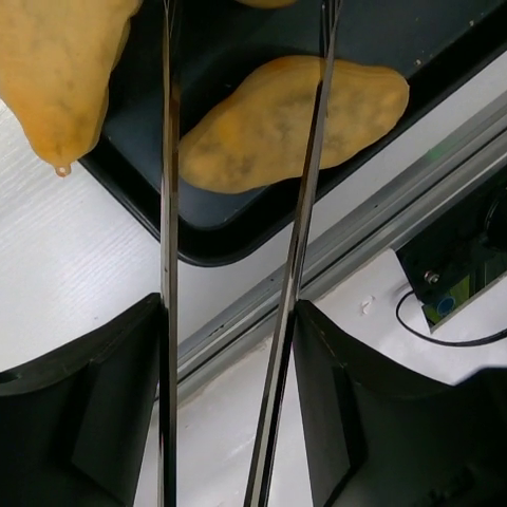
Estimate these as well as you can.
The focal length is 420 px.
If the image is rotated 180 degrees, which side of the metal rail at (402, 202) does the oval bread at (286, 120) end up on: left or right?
right
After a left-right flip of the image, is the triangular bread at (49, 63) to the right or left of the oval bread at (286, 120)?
right
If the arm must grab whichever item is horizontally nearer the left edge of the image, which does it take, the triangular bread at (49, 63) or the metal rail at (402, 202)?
the triangular bread
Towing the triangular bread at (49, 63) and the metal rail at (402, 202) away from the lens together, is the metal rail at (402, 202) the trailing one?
no
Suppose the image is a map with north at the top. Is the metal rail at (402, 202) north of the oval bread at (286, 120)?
no
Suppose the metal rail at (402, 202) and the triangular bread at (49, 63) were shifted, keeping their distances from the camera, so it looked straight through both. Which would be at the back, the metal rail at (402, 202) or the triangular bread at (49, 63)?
the metal rail
